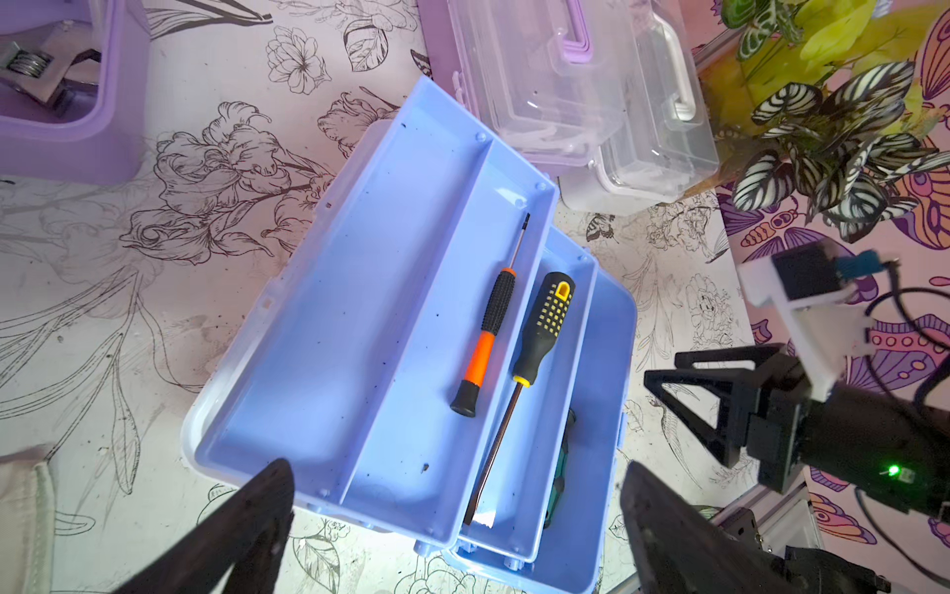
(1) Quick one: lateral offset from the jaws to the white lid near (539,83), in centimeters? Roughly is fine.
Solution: 7 centimetres to the right to line up with the white lid near (539,83).
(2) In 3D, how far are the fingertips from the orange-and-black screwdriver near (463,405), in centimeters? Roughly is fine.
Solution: The gap is 11 centimetres.
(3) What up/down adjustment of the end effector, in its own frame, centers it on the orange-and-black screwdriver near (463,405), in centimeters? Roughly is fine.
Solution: The TCP, moving up or down in the tool frame to center on the orange-and-black screwdriver near (463,405), needs to go 6 centimetres down.
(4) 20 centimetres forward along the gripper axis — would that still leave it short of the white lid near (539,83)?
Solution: yes
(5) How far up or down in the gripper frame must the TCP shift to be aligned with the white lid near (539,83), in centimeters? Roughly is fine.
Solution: Roughly 11 centimetres up.
